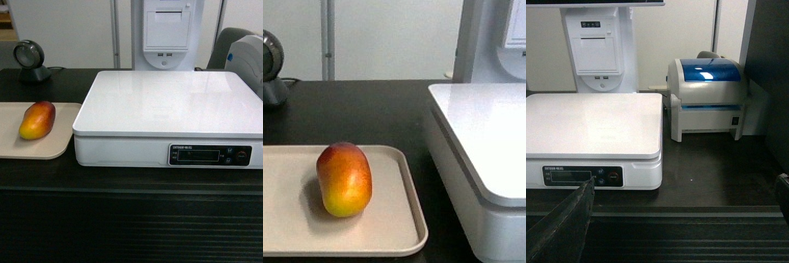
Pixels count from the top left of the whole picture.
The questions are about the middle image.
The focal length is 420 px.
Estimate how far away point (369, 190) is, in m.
0.451
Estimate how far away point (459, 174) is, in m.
0.423
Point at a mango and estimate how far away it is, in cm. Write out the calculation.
Position in the image: (345, 179)
Edges: (319, 184), (372, 175)
Span in pixels = √((372 − 319)² + (184 − 175)²) = 54 px
True span ≈ 5.7 cm
Depth = focal length × true span / span in pixels = 420 × 5.7 / 54 = 44.3 cm
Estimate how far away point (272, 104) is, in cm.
73.1
